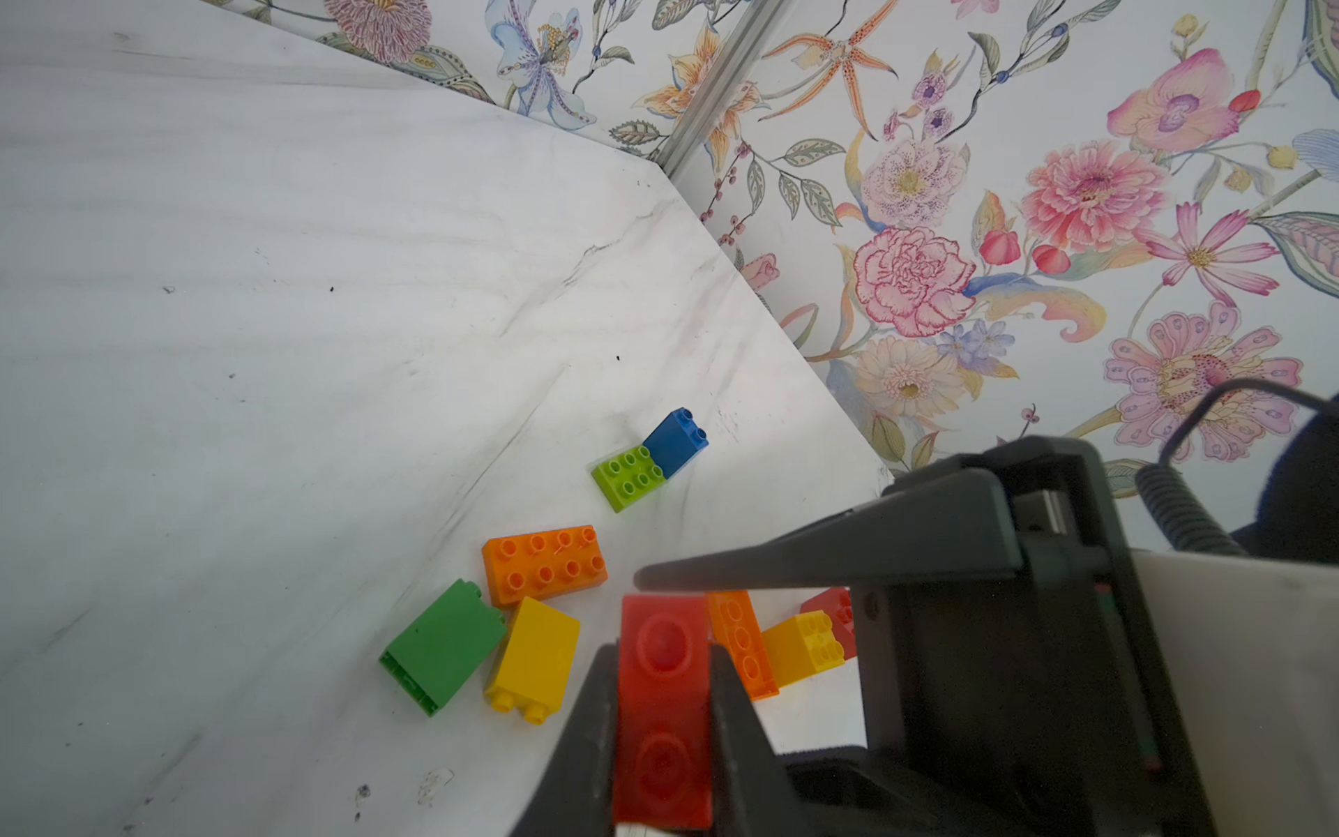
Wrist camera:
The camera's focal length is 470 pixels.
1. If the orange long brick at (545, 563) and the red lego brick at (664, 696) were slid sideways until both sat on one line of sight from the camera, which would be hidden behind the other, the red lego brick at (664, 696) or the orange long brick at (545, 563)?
The orange long brick.
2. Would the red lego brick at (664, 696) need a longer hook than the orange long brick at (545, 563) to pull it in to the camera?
No.
